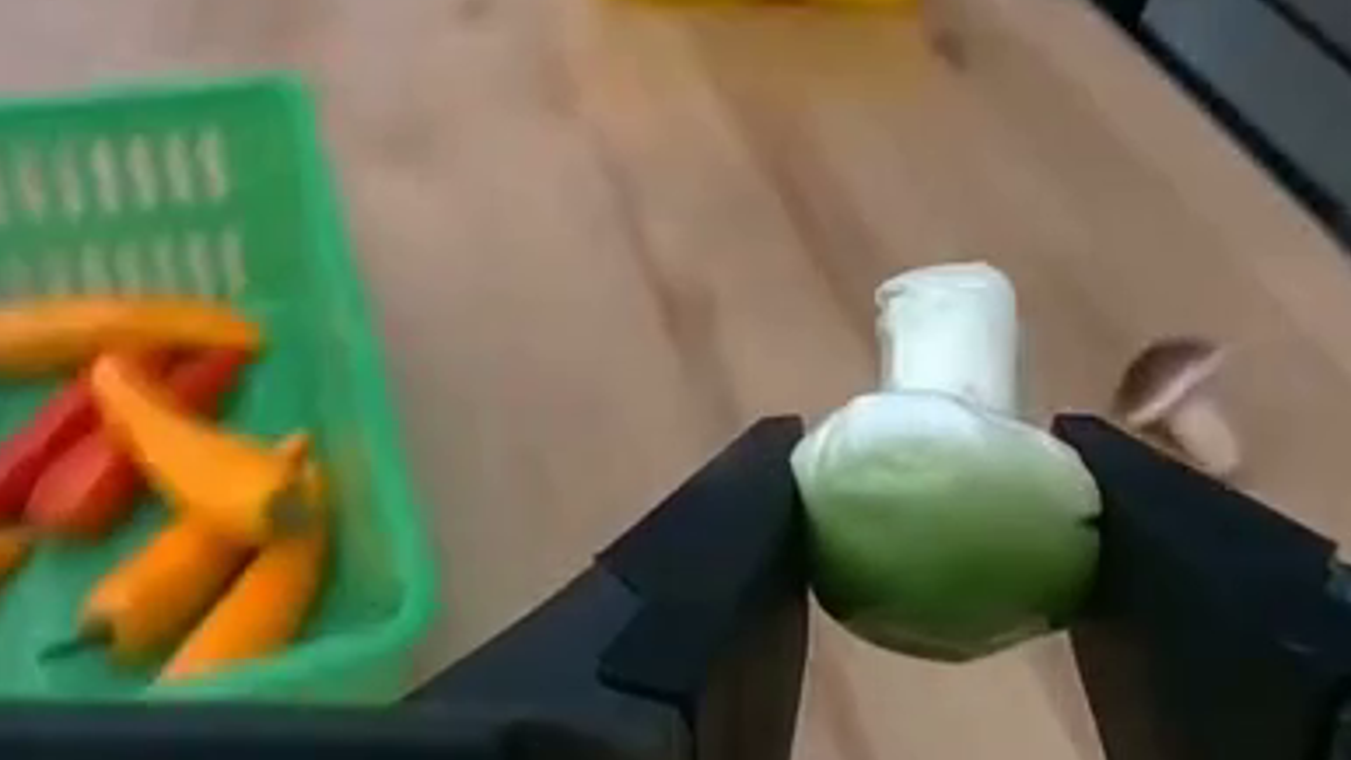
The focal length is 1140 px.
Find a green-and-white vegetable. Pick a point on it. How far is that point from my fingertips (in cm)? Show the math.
Where the fingertips would meet: pixel (933, 489), depth ≈ 11.0 cm
Green-and-white vegetable: pixel (946, 492), depth ≈ 8.8 cm
Ahead = object depth - fingertip depth = 8.8 - 11.0 = -2.2 cm
Right of the fingertips ≈ -0.1 cm
Down from the fingertips ≈ -0.3 cm
Distance = √(ahead² + right² + down²) = √((-2.2)² + (-0.1)² + (-0.3)²) = 2.2 cm
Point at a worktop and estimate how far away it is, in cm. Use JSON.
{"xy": [645, 208], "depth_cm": 33.1}
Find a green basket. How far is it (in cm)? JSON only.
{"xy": [365, 408], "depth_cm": 18.6}
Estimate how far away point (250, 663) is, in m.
0.15
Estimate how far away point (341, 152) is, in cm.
32.6
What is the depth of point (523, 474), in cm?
25.3
